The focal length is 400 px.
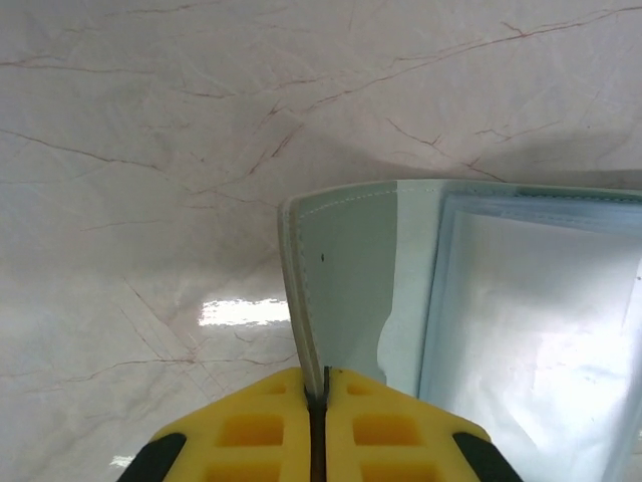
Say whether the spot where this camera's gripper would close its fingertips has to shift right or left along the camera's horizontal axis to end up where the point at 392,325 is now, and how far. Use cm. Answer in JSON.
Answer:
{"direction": "right", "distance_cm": 2.4}

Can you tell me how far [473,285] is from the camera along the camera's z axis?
0.121 metres

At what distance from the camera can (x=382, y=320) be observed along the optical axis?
0.126 metres

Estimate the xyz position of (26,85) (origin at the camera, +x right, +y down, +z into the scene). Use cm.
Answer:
(-8.1, -4.4, 10.9)

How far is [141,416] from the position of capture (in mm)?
144

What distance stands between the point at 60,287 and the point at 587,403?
18.0 centimetres

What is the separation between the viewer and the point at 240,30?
0.357 ft

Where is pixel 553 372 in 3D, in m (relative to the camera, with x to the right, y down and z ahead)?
(0.079, 0.043, 0.129)

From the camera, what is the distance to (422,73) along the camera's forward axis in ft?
0.379

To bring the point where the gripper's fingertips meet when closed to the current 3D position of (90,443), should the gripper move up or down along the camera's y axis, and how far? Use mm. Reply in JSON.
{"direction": "down", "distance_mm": 40}

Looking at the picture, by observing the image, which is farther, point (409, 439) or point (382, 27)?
point (382, 27)

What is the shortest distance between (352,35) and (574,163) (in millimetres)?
82

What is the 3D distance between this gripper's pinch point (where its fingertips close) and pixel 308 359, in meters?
0.013

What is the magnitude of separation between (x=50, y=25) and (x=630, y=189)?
183 mm

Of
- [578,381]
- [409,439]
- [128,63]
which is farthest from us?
[578,381]

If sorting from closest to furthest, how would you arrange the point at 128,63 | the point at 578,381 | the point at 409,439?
the point at 409,439 → the point at 128,63 → the point at 578,381

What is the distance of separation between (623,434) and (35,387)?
20.7 centimetres

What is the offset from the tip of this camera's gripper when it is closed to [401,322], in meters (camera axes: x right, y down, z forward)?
(0.027, -0.009, 0.035)

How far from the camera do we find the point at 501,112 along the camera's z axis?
0.120 m

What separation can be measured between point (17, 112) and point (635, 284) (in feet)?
0.621

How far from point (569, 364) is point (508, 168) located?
0.067m

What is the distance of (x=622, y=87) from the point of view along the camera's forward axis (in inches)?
4.75

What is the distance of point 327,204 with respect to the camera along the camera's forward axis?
0.394 feet

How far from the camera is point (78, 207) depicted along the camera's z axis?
12.0cm

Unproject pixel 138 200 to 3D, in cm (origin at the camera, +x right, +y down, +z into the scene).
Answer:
(-5.4, -1.3, 12.1)

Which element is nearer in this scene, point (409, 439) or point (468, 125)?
point (409, 439)
